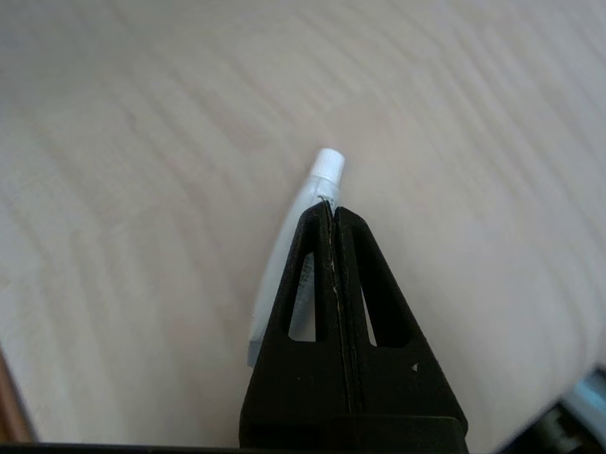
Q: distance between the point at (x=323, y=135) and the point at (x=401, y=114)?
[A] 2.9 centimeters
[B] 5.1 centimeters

[A] 2.9 centimeters

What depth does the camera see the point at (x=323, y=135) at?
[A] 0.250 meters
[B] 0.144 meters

[B] 0.144 meters

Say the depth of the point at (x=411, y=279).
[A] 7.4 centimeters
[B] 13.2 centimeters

[B] 13.2 centimeters

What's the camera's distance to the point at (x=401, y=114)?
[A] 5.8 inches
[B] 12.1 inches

[A] 5.8 inches

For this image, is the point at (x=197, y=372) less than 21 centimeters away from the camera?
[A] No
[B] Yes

[B] Yes

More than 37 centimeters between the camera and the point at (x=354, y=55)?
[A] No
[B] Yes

[A] No

